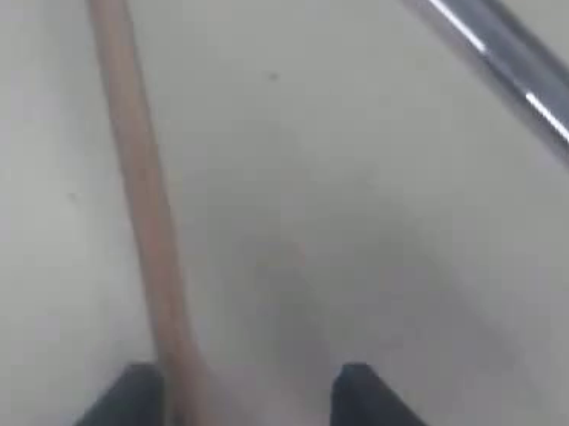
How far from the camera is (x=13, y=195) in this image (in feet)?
0.441

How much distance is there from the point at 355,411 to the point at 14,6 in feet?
0.303

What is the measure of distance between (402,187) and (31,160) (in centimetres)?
6.7

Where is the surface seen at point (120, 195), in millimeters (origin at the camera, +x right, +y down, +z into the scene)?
(-29, -3, 134)

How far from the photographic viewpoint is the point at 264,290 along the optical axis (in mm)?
134

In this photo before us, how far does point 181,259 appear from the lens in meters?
0.134

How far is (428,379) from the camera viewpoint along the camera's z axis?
13.4 centimetres

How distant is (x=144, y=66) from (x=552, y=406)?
0.094 m

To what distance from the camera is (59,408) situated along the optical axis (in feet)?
0.437

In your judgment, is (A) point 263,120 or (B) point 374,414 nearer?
(B) point 374,414

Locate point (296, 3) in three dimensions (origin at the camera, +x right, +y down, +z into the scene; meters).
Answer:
(0.002, -0.037, 0.136)

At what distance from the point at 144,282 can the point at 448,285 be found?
54 mm

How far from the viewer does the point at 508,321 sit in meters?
0.135

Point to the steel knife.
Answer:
[532,98]

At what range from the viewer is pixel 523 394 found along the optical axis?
13.4 centimetres

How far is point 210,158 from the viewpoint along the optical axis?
0.135 metres

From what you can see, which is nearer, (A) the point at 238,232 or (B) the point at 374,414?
(B) the point at 374,414
